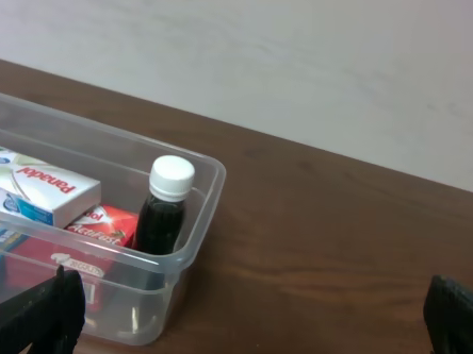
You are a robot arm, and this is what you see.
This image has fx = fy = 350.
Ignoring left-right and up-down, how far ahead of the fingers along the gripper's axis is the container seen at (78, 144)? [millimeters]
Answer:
about 210 mm
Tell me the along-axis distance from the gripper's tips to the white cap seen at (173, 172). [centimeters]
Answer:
about 14.2 cm
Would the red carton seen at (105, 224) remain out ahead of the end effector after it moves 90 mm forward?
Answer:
yep
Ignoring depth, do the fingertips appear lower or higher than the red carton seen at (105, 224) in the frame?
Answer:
lower
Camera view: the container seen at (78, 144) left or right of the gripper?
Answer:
left
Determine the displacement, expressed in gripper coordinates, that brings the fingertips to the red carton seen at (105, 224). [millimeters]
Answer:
121 mm left, then 82 mm down, then 165 mm forward
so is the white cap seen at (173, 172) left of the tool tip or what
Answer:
yep
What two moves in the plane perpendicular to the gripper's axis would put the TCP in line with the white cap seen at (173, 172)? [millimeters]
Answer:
55 mm left, then 25 mm down
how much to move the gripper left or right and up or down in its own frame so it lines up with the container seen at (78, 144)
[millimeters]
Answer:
154 mm left, then 29 mm down
